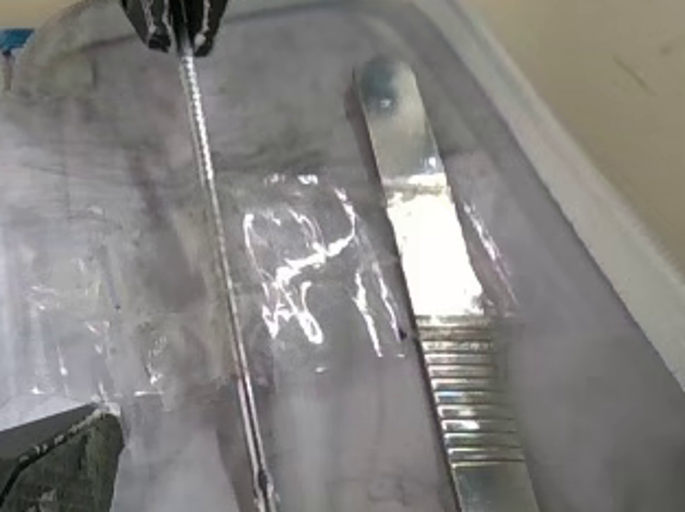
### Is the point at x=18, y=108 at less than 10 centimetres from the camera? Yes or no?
No

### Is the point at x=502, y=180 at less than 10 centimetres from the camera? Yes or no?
No

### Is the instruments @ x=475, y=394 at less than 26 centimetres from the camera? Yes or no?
Yes

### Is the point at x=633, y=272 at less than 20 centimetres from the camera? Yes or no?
Yes

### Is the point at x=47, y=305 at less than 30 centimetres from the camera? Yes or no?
Yes

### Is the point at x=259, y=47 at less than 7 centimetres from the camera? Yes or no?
No

